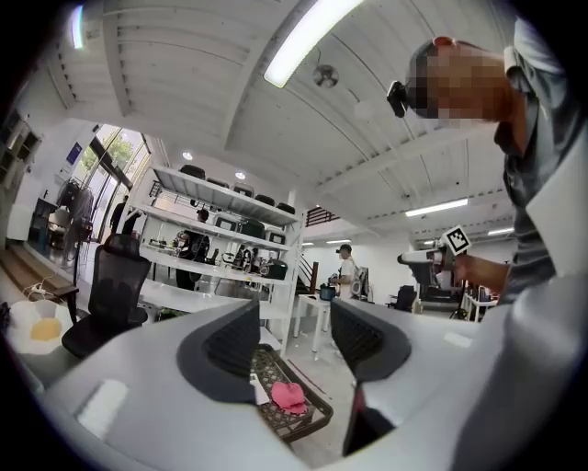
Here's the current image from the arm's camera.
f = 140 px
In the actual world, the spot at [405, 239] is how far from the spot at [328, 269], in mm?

approx. 3206 mm

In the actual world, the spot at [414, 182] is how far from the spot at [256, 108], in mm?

approx. 2584 mm

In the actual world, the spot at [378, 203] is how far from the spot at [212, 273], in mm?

approx. 3343 mm

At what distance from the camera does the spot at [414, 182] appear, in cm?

approx. 178.9 cm

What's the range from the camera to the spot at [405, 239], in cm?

approx. 370.3 cm

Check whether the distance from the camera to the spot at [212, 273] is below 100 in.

yes

